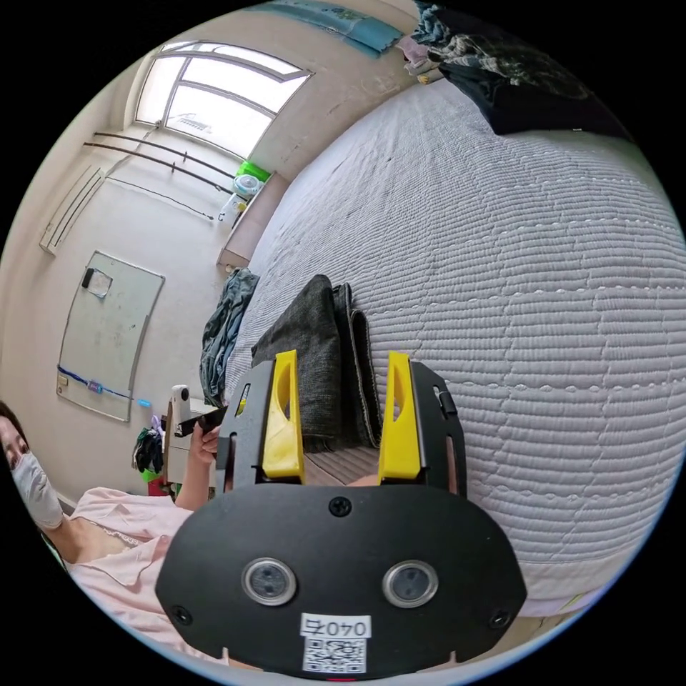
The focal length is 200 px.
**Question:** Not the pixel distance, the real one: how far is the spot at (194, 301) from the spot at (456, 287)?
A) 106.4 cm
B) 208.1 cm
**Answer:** B

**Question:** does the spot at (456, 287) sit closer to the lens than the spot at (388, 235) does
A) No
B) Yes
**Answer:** B

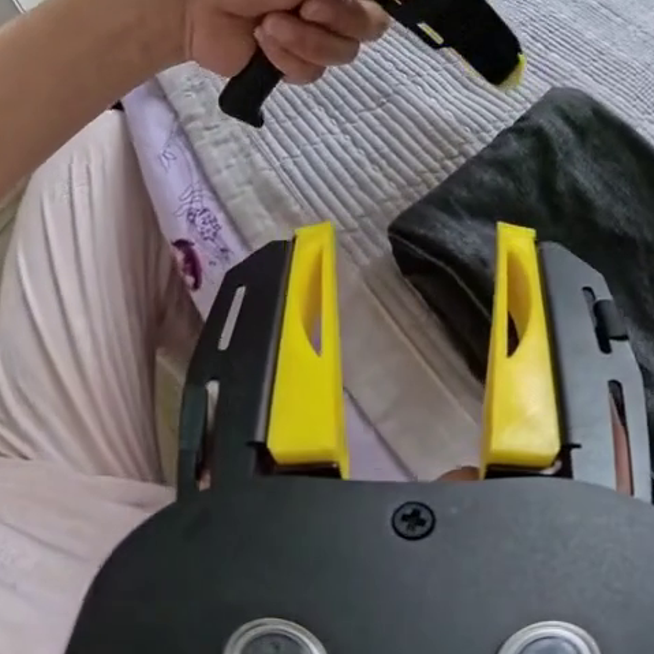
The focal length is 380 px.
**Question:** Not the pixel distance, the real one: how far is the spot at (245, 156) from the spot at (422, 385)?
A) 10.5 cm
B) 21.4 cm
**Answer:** B

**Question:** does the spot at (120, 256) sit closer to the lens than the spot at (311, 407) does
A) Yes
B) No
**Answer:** B

